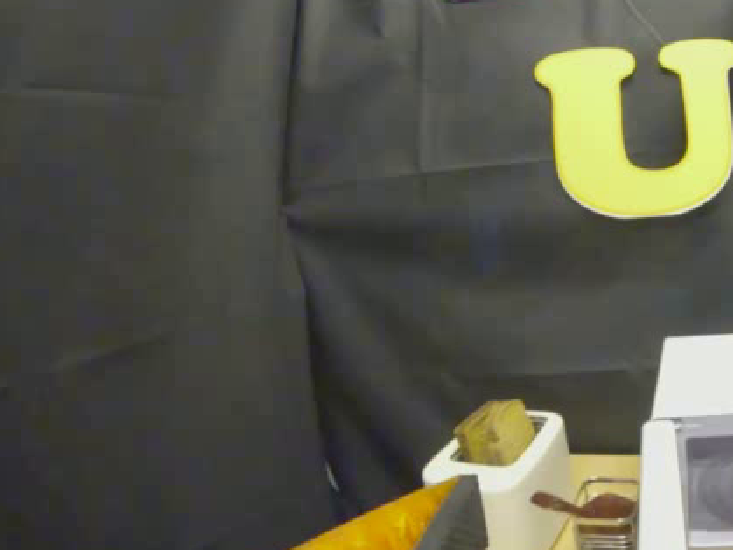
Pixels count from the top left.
[request] Quick one: depth of point 488,125 in centimetres? Use a full sentence.
[reply] Measured from the camera, point 488,125 is 88.3 centimetres away.
[request] In this image, which is closer: point 228,522 or point 721,307? Use a full sentence.
[reply] Between point 228,522 and point 721,307, the one more in the foreground is point 721,307.
[request] How far does point 261,368 lie from the point of view of this shot in centimetres? Use a full sentence.
[reply] Point 261,368 has a depth from the camera of 96.6 centimetres.
[request] I need the actual distance from point 228,522 to point 653,212, not the on-screen one. I need it in centimetres. Use a full sentence.
[reply] As the crow flies, point 228,522 to point 653,212 is 92.5 centimetres.
[request] Say the depth of point 541,186. I need it in centimetres. Use a full sentence.
[reply] From the lens, point 541,186 is about 85.0 centimetres away.
[request] How far into the scene is point 653,212, counting from the camera in centimetres? Use a full sentence.
[reply] Looking through the camera, point 653,212 is about 77.1 centimetres away.
[request] Estimate the camera's range to point 597,126. I need it in centimetres. Use a full sentence.
[reply] Point 597,126 sits 79.8 centimetres from the camera.
[request] Point 261,368 to point 721,307, how far in centimetres? Use a full sentence.
[reply] The estimated distance from point 721,307 to point 261,368 is 77.8 centimetres.
